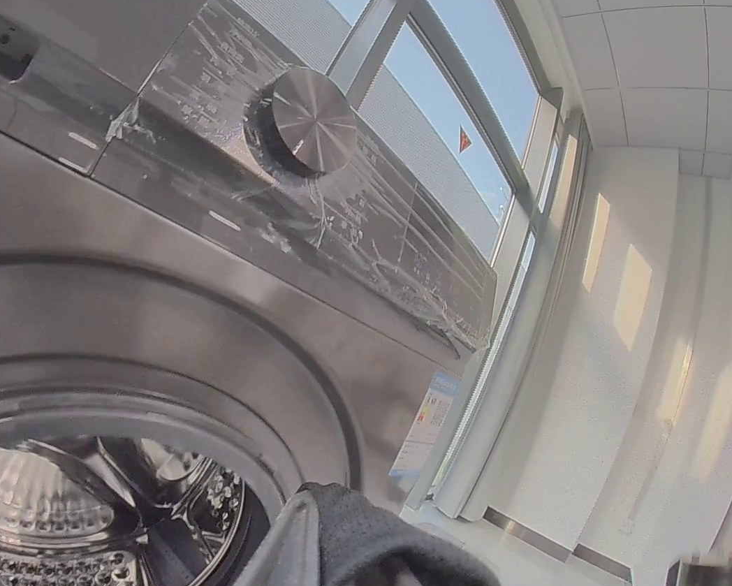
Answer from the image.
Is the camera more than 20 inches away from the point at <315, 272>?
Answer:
No
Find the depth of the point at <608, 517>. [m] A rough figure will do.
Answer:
1.78 meters
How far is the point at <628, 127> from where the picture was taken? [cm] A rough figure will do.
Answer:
230 centimeters
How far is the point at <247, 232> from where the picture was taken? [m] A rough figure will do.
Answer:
0.18 meters
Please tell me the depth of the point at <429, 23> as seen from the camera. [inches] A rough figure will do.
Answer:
52 inches
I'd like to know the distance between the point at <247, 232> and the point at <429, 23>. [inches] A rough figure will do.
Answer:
64 inches
